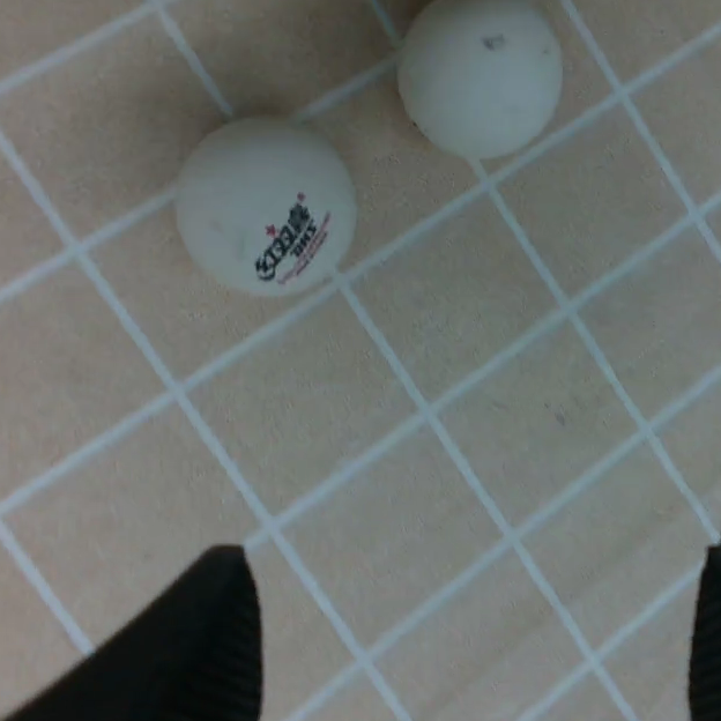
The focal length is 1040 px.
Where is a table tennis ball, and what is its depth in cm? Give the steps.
Position in the image: (482, 52)
Opposite edges: (398, 72), (562, 72)
Span in the image = 562 - 398 = 164 px
True span ~ 3.9 cm
Distance from the camera = focal length * true span / span in the image = 1040 * 3.9 / 164 = 24.7 cm
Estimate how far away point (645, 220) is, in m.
0.288
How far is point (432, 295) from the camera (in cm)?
26.9
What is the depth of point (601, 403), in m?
0.280
